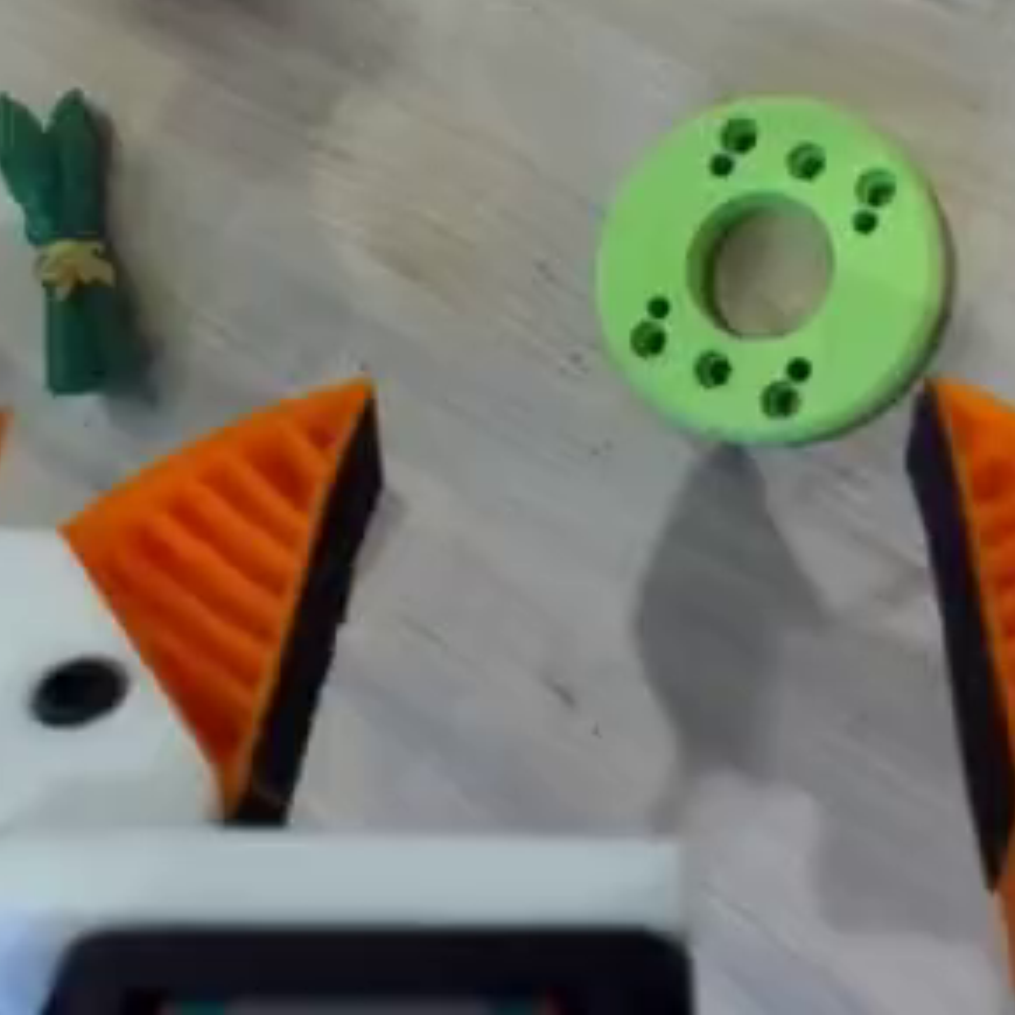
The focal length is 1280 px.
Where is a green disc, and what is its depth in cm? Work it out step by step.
Location: (771, 152)
Opposite edges: (600, 271), (946, 271)
Size in the image = 946 - 600 = 346 px
Actual size ≈ 8.8 cm
Distance = focal length · actual size / size in the image = 1280 · 8.8 / 346 = 32.6 cm
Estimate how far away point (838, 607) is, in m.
0.327
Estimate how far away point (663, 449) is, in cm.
34.7
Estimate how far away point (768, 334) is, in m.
0.338
